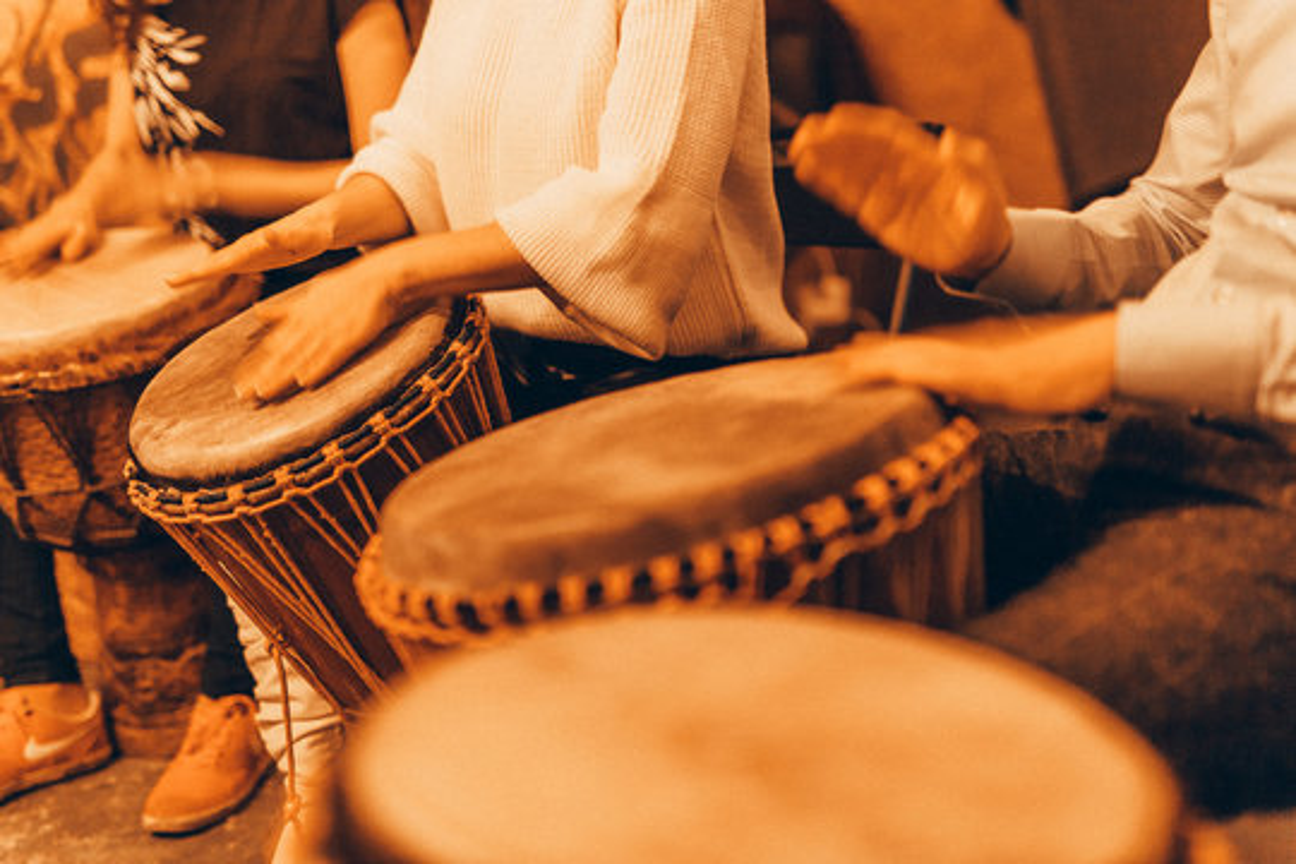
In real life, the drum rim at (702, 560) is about 12.7 inches long.
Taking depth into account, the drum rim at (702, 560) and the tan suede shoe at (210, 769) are 31.9 inches apart.
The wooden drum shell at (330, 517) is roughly 9.7 inches across.
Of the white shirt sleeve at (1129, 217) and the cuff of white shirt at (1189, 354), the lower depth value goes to the cuff of white shirt.
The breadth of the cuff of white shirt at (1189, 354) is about 2.3 inches.
